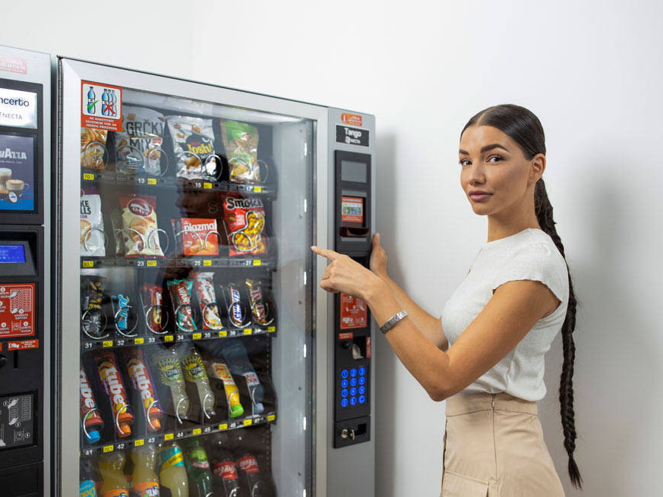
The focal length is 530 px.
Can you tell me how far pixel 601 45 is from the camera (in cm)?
154

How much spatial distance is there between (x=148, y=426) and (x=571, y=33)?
6.23 feet

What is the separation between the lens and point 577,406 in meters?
1.61

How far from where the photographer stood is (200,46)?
11.2 feet

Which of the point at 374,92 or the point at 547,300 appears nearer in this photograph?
the point at 547,300

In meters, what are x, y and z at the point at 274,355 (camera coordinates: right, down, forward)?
(-0.23, 0.43, 2.13)

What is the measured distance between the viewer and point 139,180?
1714mm

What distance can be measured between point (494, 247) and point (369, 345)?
80cm

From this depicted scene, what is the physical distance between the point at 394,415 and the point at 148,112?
5.14 ft

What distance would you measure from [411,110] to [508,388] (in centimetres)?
129

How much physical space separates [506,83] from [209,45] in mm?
2188

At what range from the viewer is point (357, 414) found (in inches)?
80.2

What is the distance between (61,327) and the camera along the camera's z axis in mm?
1484

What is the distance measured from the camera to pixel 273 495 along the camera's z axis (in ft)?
7.03

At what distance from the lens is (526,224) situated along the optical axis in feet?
4.61

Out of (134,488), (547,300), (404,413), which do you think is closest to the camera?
(547,300)

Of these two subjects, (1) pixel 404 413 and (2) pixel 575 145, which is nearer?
(2) pixel 575 145

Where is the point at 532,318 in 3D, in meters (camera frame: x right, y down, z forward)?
(0.47, 0.16, 1.23)

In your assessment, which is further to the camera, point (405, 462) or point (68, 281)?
point (405, 462)

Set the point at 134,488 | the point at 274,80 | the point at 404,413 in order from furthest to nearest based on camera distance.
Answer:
the point at 274,80, the point at 404,413, the point at 134,488

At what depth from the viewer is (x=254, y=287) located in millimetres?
2094

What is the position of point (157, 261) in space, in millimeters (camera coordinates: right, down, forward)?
(-577, 43, 1757)

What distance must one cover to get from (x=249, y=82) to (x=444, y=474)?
2537 millimetres
